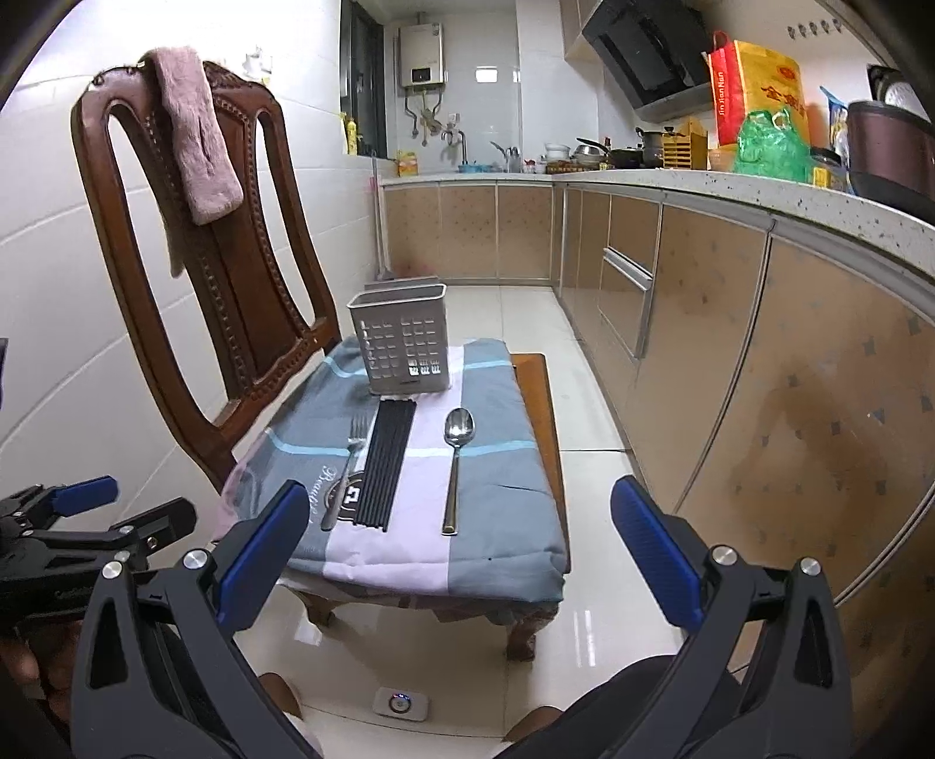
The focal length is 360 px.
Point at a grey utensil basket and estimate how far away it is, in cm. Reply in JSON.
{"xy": [401, 327], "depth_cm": 52.1}
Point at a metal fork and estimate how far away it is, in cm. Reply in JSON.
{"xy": [358, 425], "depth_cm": 51.2}
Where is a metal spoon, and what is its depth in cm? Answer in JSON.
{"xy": [459, 425], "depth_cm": 48.5}
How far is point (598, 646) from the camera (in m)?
0.53
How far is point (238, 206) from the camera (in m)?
0.38
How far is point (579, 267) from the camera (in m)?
1.57
